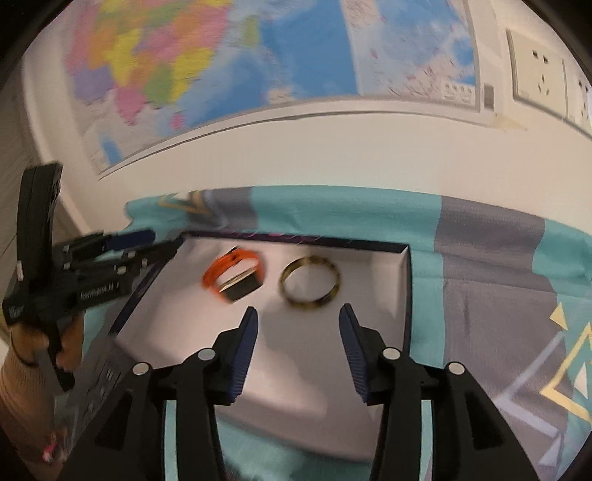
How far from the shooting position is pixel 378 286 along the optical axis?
0.207m

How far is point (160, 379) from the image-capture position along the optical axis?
63mm

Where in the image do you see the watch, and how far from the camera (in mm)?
(235, 281), 218 mm

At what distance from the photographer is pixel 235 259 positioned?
0.265 metres

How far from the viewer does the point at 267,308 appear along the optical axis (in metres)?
0.216

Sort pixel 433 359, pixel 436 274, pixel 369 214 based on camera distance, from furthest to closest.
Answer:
pixel 369 214, pixel 436 274, pixel 433 359

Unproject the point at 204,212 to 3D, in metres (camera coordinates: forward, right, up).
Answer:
(0.377, -0.166, 0.078)

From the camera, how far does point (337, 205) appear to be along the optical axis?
0.273 m

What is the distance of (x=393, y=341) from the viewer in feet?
0.546

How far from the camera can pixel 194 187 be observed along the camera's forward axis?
1.216 feet

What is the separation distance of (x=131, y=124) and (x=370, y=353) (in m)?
0.523

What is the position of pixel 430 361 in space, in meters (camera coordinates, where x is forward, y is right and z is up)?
(0.146, 0.108, -0.085)

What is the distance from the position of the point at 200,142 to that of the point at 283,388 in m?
0.345

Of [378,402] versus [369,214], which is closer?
[378,402]

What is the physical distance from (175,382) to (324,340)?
5.43 inches

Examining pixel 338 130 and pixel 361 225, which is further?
pixel 361 225

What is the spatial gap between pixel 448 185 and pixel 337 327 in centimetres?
20.5

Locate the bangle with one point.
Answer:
(310, 283)

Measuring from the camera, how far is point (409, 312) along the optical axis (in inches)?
6.10
